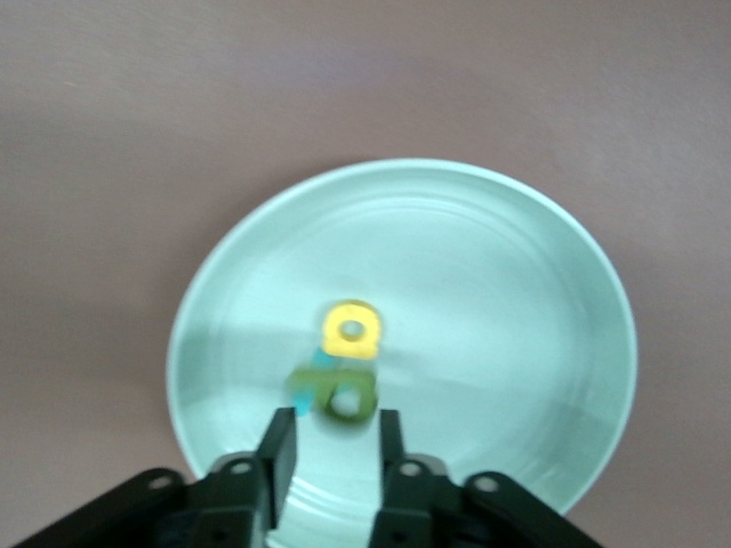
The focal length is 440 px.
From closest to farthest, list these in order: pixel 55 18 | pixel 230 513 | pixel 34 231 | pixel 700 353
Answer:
1. pixel 230 513
2. pixel 55 18
3. pixel 34 231
4. pixel 700 353

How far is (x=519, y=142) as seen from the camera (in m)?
0.187

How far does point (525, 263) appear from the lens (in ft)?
0.629

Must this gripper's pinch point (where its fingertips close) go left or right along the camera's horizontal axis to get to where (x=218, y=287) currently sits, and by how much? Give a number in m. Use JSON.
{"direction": "left", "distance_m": 0.049}

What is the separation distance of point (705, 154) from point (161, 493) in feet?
0.788

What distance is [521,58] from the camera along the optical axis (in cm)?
17.8

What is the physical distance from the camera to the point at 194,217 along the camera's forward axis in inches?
7.44

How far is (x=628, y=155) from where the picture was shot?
19.1 centimetres

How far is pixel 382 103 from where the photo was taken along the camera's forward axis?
0.592 feet

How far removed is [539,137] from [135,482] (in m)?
0.188

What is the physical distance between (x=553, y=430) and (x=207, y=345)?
0.166 metres

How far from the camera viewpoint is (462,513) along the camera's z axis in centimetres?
10.7

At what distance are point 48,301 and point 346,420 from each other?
14.7cm

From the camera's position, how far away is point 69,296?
0.642ft

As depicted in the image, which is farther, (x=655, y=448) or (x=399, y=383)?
(x=655, y=448)

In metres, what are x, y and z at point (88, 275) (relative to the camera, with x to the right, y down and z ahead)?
(-0.124, 0.000, 0.194)

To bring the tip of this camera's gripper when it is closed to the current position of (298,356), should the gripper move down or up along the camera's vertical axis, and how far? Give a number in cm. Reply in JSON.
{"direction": "up", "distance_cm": 2.3}

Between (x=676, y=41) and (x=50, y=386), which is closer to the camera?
(x=676, y=41)

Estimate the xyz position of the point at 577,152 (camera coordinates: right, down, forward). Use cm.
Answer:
(9.0, -5.3, 18.9)

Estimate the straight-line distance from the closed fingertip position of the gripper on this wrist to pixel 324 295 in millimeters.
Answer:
61

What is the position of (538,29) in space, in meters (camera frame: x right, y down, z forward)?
(0.068, -0.099, 0.176)

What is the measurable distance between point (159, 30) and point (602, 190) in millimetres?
195

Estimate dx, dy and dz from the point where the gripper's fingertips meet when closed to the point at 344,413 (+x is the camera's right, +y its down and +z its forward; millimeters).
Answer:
(2, -11, -9)

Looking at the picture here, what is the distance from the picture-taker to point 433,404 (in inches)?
8.42

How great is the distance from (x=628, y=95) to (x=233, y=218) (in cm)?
17.5

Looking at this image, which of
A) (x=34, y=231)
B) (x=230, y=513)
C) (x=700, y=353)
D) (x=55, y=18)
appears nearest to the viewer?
(x=230, y=513)

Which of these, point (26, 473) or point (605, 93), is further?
point (26, 473)
